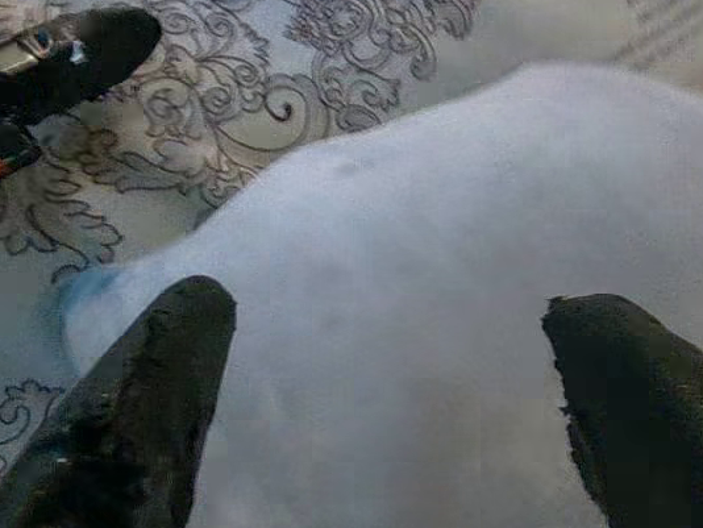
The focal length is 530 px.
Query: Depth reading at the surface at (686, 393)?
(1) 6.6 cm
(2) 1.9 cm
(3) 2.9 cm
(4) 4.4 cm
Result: (1)
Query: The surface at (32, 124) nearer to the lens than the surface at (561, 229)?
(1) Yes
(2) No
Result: (2)
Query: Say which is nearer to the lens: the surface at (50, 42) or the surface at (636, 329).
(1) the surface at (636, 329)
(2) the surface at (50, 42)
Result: (1)
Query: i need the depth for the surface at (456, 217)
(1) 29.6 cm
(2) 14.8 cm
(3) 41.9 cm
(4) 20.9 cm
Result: (4)
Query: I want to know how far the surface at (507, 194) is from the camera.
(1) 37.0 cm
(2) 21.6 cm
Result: (2)
